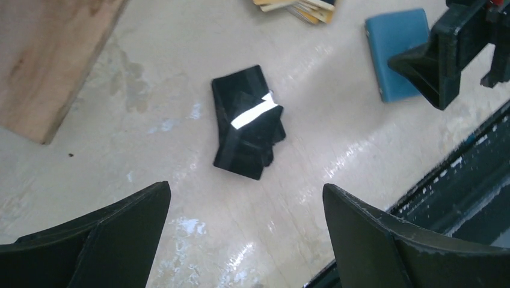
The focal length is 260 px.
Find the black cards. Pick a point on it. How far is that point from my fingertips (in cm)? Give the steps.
Where the fingertips would meet: pixel (245, 188), depth ≈ 14.8 cm
Black cards: pixel (246, 123), depth ≈ 27.8 cm
Forward = object depth - fingertip depth = 27.8 - 14.8 = 13.0 cm
Right of the fingertips ≈ -0.5 cm
Down from the fingertips ≈ -4.9 cm
Total distance = √(forward² + right² + down²) = √(13.0² + (-0.5)² + (-4.9)²) = 13.9 cm
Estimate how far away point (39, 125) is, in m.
0.277
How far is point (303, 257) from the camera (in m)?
0.316
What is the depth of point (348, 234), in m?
0.106
